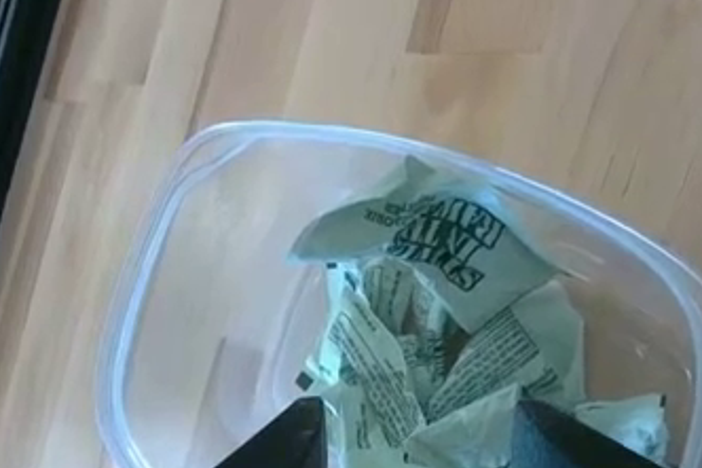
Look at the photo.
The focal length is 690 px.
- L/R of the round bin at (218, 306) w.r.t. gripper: left
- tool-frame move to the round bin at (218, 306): 57 mm left / 21 mm down / 118 mm forward
